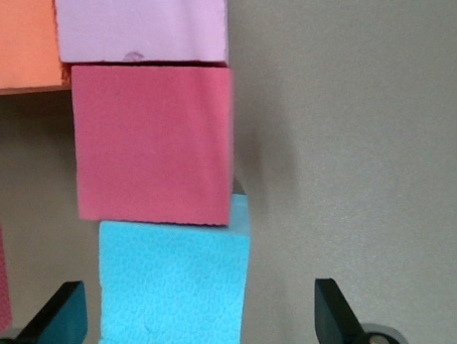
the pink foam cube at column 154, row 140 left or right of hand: left
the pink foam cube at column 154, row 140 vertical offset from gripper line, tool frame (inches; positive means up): 2.4
